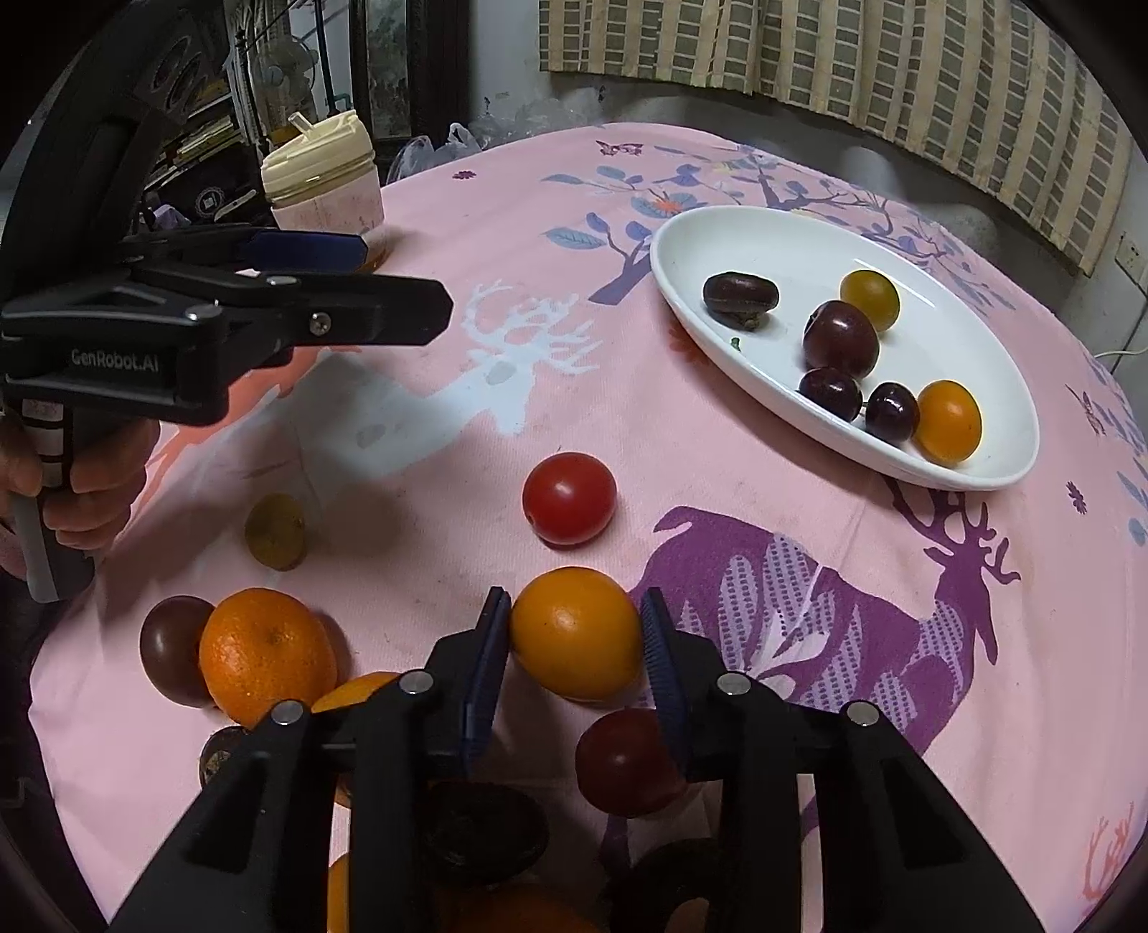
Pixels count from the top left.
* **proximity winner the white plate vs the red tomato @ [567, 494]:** red tomato
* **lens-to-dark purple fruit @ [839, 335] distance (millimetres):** 165
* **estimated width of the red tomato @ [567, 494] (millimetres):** 30
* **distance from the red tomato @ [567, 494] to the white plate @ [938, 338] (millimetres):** 283
